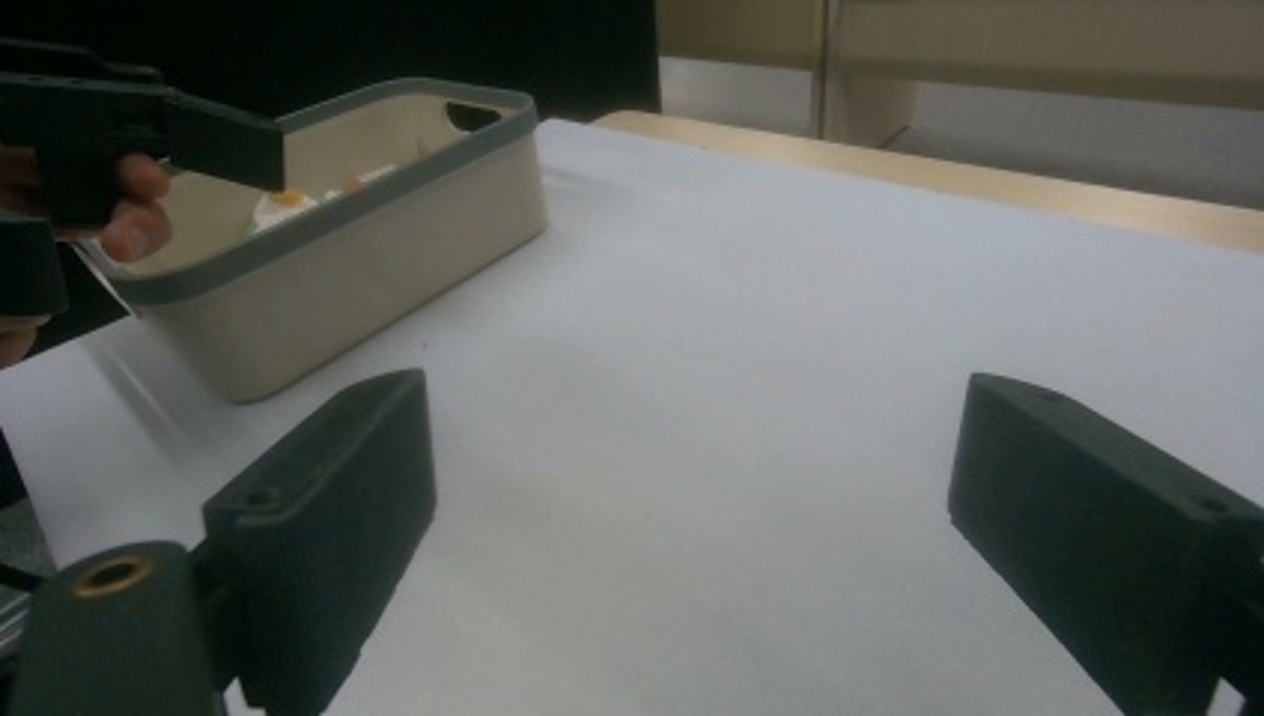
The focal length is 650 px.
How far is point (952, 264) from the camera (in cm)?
37.1
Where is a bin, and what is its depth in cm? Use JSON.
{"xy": [356, 255], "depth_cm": 36.2}
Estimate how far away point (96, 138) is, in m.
0.209
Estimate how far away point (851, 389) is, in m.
0.302
